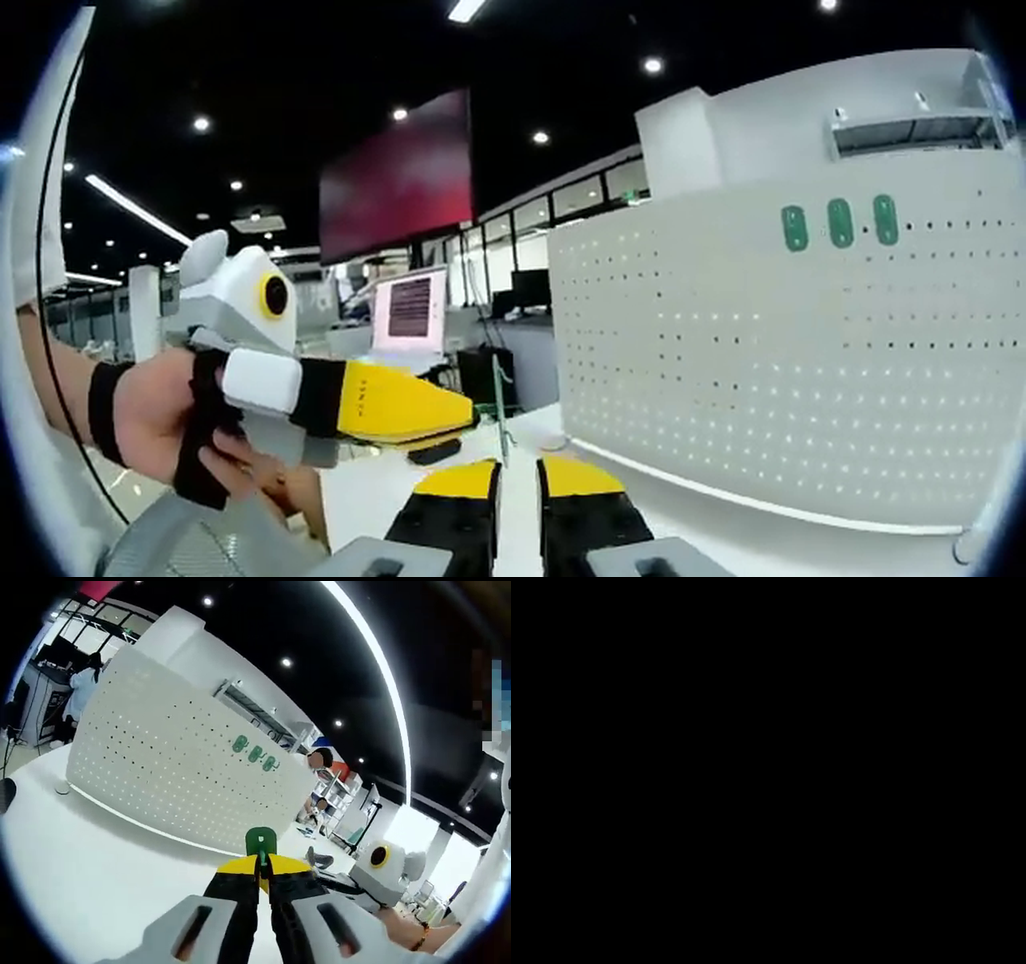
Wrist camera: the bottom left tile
Prompt: From the white perforated mounting plate at (176,765), how far is the surface at (225,660)? In meters, please.
Response: 2.83

Prompt: What is the distance between the camera and the white perforated mounting plate at (176,765)? In meters, please.
Response: 0.35

Prompt: Between the surface at (167,685) and the surface at (174,662), which is nearer the lens?
Response: surface at (167,685)

Prompt: Guess how far the surface at (298,739) is from the lens. In meters, please.
Response: 2.74

Prompt: how far away is the surface at (224,859) from the camera in this shot
In meters, please.
Response: 0.46

Prompt: what is distance between the surface at (341,822) and the surface at (224,859)
In meters, please.
Response: 5.06

